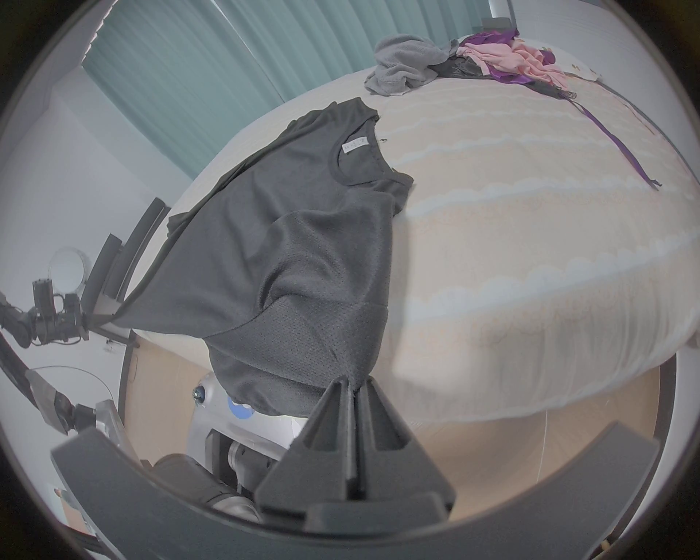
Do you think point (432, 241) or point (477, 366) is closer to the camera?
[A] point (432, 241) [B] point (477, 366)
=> [B] point (477, 366)
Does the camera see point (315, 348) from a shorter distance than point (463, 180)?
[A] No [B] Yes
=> [B] Yes
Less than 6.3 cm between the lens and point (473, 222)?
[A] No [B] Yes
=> [A] No
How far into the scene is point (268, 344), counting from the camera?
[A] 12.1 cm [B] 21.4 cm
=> [A] 12.1 cm
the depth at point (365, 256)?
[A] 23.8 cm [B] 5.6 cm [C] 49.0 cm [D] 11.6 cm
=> [D] 11.6 cm
